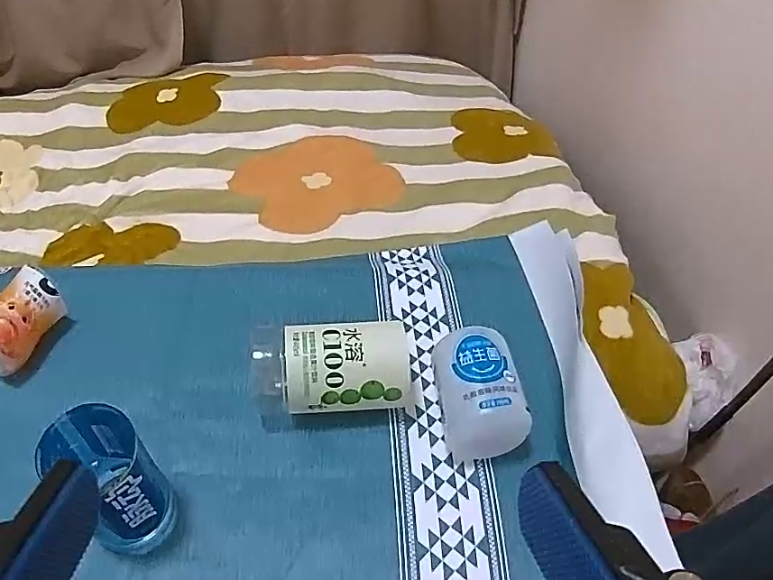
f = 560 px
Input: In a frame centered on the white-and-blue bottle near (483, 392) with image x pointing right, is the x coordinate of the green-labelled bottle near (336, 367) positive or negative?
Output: negative
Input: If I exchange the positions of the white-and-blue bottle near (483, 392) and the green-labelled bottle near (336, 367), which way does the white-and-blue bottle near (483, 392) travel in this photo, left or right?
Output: left
